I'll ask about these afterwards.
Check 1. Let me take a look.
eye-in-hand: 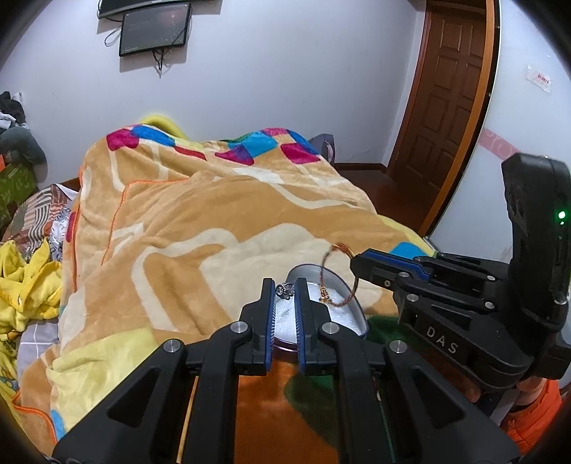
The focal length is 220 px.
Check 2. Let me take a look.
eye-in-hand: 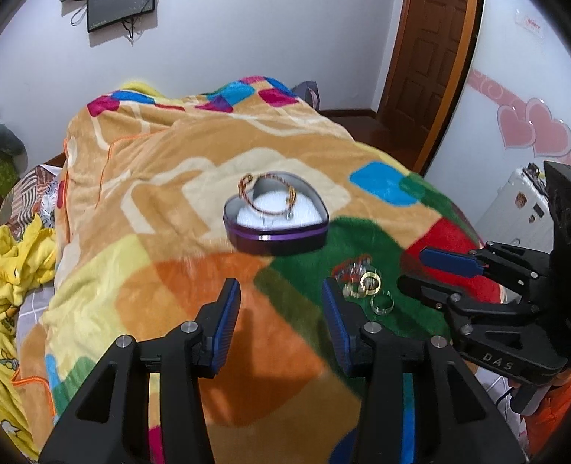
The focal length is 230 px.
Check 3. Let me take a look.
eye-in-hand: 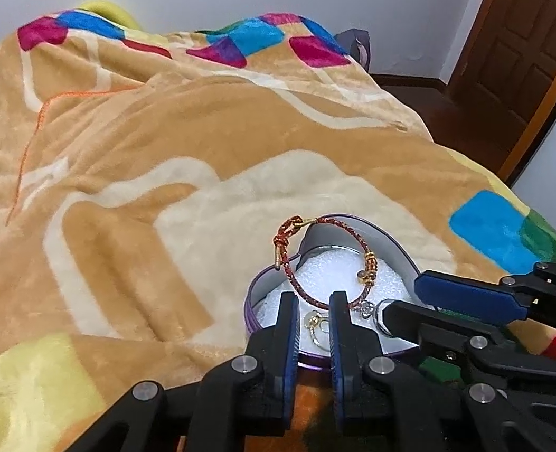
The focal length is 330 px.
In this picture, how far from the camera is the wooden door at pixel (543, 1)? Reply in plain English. The distance from the camera to the wooden door at pixel (543, 1) is 37.9 inches.
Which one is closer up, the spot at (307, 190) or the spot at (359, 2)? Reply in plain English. Between the spot at (307, 190) and the spot at (359, 2), the one that comes first in depth is the spot at (307, 190).
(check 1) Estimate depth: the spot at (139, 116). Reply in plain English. The distance from the camera to the spot at (139, 116) is 38.3 inches.
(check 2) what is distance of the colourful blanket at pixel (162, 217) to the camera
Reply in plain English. The estimated depth of the colourful blanket at pixel (162, 217) from the camera is 9.2 inches.
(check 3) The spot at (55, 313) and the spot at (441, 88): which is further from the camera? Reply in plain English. Out of the spot at (55, 313) and the spot at (441, 88), the one further from the camera is the spot at (441, 88).
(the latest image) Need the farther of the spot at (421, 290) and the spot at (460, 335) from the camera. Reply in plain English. Between the spot at (421, 290) and the spot at (460, 335), the one lying at greater depth is the spot at (421, 290).
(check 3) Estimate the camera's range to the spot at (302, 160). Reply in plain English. The camera sees the spot at (302, 160) at a depth of 10.4 inches.
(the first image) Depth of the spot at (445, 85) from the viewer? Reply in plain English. The z-distance from the camera to the spot at (445, 85) is 45.2 inches.
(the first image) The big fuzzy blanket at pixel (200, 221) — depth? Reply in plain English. The estimated depth of the big fuzzy blanket at pixel (200, 221) from the camera is 10.9 inches.
